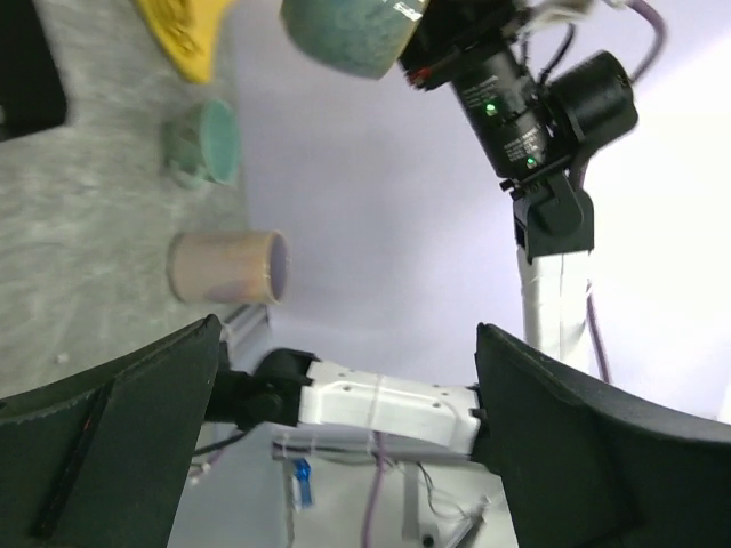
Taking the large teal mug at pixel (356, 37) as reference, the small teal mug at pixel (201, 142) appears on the left side in the photo.
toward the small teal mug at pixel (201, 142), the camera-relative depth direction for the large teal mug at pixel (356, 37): farther
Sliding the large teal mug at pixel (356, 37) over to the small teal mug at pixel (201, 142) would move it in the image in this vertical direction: down.
